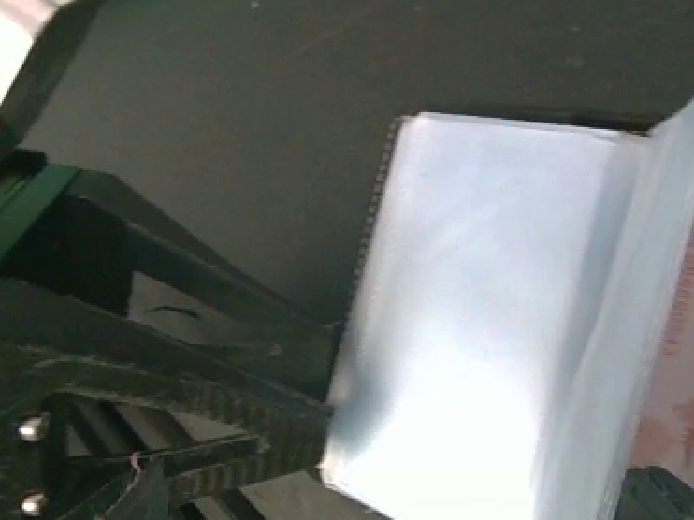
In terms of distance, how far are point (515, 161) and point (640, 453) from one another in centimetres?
6.6

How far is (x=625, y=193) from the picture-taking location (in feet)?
0.471

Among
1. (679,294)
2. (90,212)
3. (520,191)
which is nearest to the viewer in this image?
(679,294)

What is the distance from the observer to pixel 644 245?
0.134m

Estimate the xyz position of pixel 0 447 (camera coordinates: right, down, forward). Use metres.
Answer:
(-0.066, 0.036, 0.142)

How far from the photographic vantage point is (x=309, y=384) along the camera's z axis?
0.202 meters

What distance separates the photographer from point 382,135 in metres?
0.207

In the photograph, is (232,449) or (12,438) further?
(232,449)

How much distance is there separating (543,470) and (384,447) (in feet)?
0.134

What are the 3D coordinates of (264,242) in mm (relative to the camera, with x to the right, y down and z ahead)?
(-26, -6, 233)

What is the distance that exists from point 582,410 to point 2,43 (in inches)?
4.74

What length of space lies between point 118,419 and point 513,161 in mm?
194

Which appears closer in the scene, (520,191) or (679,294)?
(679,294)

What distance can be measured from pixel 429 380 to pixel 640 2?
0.097 metres

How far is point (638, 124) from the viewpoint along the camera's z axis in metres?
0.155

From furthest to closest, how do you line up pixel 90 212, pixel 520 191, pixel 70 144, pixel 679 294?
pixel 70 144, pixel 90 212, pixel 520 191, pixel 679 294

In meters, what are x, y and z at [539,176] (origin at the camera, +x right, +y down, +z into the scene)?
(0.042, -0.018, 0.156)

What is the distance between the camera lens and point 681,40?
0.152m

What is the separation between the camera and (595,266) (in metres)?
0.145

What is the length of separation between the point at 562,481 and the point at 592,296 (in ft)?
0.120

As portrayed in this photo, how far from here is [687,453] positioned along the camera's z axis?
0.131 meters

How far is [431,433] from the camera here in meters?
0.165

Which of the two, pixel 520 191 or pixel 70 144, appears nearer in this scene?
pixel 520 191
